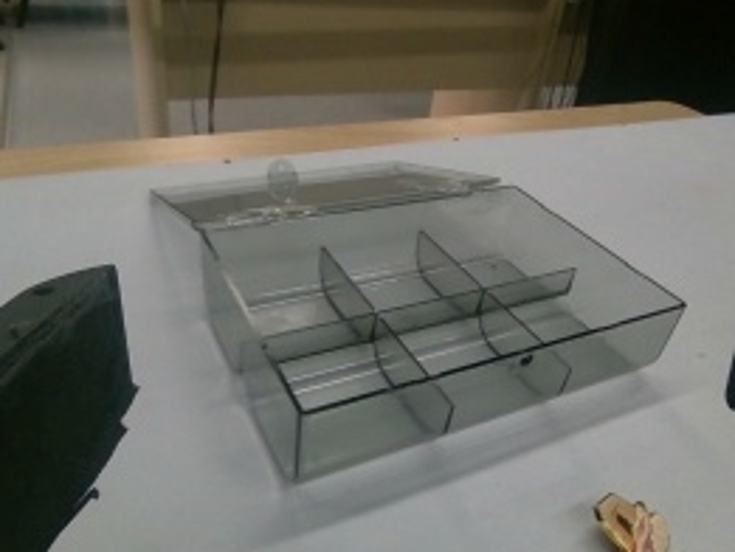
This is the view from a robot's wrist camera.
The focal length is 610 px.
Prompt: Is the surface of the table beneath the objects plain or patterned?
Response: The surface of the table is plain, with no evident pattern.

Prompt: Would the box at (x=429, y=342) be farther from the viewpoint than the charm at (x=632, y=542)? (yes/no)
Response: Yes.

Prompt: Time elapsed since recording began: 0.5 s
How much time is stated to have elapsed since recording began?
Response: The stated elapsed time is 0.5 s.

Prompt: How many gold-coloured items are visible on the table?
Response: There is one gold-coloured item visible on the table.

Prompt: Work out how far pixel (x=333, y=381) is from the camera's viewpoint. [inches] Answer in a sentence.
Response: The depth is 10.4 in.

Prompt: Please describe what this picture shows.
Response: The picture shows an open, transparent container with internal dividers on a pale table, with a dark object at the left and a small gold-coloured item near the bottom right.

